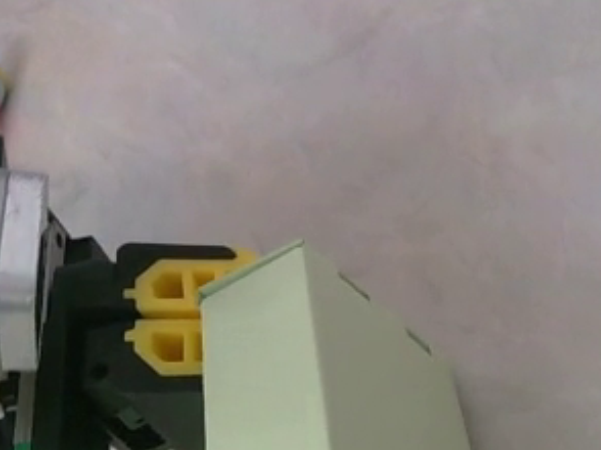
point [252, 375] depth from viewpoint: 0.22 m
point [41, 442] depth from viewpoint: 0.23 m
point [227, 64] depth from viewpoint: 0.49 m
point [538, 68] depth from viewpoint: 0.34 m
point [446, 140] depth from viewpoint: 0.36 m
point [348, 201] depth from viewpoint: 0.38 m
